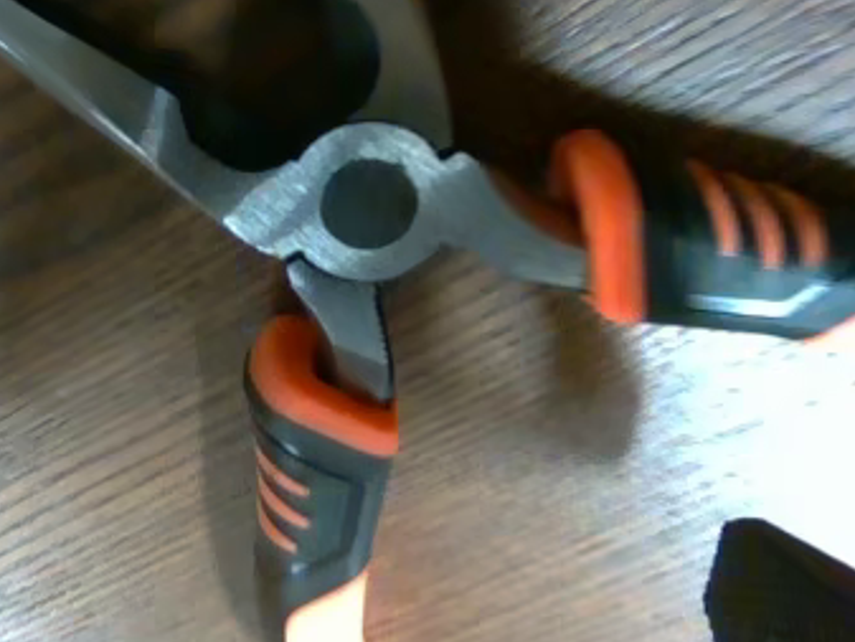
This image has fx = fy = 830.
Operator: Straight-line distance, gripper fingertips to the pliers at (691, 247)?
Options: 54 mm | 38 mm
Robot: 54 mm
